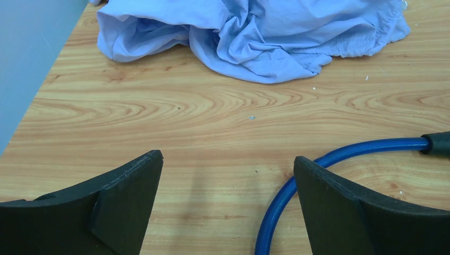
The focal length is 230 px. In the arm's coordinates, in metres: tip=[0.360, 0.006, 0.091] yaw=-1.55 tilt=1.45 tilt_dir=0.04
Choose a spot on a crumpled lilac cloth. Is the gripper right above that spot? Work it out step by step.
Crumpled lilac cloth: pixel (255, 32)
Going straight down, the gripper lands at: (237, 195)
Gap right in the image ≈ 0.026 m
Gap up in the image ≈ 0.176 m
Image right, in the arm's axes = (cos(yaw), sin(yaw)) = (cos(-1.55), sin(-1.55)) = (0.021, -1.000)
Image up, in the arm's axes = (-sin(yaw), cos(yaw)) = (1.000, 0.021)
Move = gap right × image right + gap up × image up = 0.026 × (0.021, -1.000) + 0.176 × (1.000, 0.021) = (0.177, -0.022) m
Target = tip + move = (0.360, 0.006) + (0.177, -0.022) = (0.537, -0.016) m
Distance to move = √(0.177² + (-0.022)²) = 0.178 m
Lined up (within 0.02 m)? 0.178 ≥ 0.02, so no
